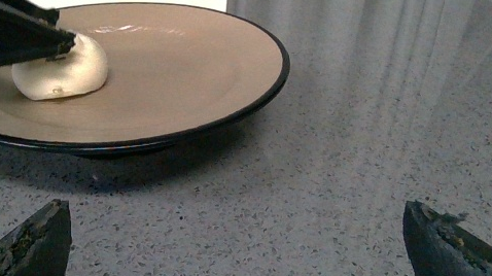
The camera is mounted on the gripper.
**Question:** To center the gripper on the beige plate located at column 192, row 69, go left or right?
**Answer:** Left.

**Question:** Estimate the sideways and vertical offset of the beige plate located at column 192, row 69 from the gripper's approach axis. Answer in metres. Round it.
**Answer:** Left: 0.01 metres, then down: 0.05 metres.

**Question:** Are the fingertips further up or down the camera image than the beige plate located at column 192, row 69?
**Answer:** Down.

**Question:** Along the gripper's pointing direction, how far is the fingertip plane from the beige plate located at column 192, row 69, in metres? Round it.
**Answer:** Roughly 0.21 metres.

